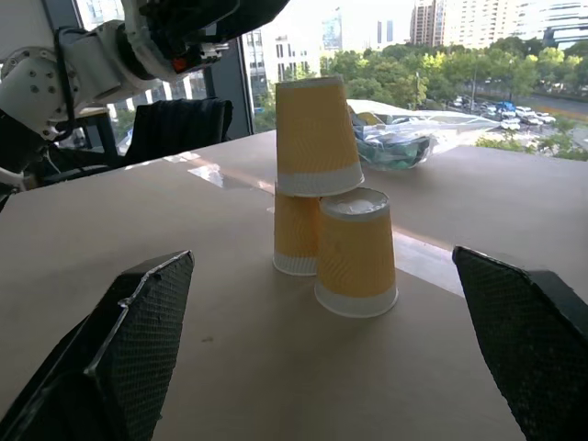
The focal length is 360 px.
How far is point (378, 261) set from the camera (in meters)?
0.269

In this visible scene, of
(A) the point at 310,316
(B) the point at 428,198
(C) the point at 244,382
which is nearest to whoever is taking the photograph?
(C) the point at 244,382

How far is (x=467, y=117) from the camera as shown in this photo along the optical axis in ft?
1.869

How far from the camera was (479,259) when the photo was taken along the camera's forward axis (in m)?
0.089

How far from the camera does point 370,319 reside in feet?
0.921

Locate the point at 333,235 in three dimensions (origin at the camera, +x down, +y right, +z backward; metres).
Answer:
(0.010, 0.033, -0.268)

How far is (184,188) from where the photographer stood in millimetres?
586

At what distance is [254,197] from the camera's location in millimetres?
532

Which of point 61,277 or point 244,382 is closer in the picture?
point 244,382

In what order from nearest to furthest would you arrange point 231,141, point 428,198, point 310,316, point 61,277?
1. point 310,316
2. point 61,277
3. point 428,198
4. point 231,141

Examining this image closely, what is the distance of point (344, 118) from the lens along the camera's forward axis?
0.906 feet

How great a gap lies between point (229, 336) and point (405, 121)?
0.456 m

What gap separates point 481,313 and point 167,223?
432 millimetres

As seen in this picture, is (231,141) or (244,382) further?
(231,141)

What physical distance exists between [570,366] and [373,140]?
0.510 metres

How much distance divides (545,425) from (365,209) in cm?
20.4

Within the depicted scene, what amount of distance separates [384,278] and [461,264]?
0.183 metres

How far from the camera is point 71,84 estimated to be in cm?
31.8

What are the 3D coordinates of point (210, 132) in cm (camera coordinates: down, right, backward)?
(-25.9, -22.6, -105.7)

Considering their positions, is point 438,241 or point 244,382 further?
point 438,241

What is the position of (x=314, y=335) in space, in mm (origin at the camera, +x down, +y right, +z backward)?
(84, 19, -270)

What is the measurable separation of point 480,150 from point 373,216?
48.1 cm

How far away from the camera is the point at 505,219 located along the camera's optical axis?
1.319 feet
